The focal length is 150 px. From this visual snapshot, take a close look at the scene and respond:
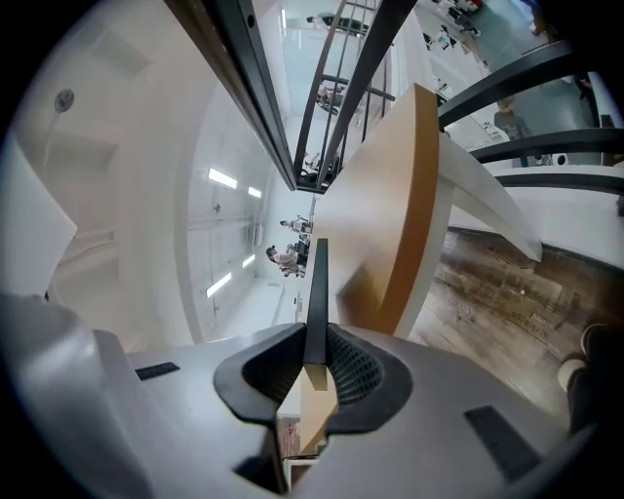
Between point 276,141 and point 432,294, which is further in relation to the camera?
point 432,294

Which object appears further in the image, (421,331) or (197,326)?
(197,326)

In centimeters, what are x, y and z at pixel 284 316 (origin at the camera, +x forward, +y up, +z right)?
(512.0, -243.1, -115.3)

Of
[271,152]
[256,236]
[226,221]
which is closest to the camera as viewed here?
[271,152]

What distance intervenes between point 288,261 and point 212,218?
116.35 inches

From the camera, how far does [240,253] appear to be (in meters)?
6.126

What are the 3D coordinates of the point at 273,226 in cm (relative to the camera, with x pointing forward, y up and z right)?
(684.2, 114.7, -200.4)

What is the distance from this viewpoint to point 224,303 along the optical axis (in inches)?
181.59

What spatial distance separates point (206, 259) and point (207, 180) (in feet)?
7.503

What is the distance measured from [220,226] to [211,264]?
1.314 metres

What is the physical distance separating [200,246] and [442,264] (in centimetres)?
481.3

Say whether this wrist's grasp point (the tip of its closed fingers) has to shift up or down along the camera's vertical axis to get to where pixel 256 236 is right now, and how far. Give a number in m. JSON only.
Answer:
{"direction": "up", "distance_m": 0.736}

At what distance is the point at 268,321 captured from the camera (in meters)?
4.638

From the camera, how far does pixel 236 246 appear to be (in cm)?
570.1

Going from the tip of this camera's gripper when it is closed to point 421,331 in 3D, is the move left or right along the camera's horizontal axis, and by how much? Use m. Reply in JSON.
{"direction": "right", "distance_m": 0.690}

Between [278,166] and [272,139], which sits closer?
[272,139]

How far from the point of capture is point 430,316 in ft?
2.372

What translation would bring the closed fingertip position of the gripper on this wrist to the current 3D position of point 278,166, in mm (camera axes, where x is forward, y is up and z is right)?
(590, 494, -186)

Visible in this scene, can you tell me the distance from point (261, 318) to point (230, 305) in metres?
1.290

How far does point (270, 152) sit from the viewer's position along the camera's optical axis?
528mm

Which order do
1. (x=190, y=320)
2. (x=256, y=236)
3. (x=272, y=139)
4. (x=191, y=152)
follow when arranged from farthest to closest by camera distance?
(x=256, y=236) > (x=190, y=320) > (x=191, y=152) > (x=272, y=139)

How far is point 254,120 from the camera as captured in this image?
303 millimetres

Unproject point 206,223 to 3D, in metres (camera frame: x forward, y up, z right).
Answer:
(3.638, 0.774, -3.137)

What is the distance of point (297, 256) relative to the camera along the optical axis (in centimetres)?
307.7

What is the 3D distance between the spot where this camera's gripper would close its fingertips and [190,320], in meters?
2.452

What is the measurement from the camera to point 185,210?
4.566ft

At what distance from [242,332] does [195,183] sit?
173.16 inches
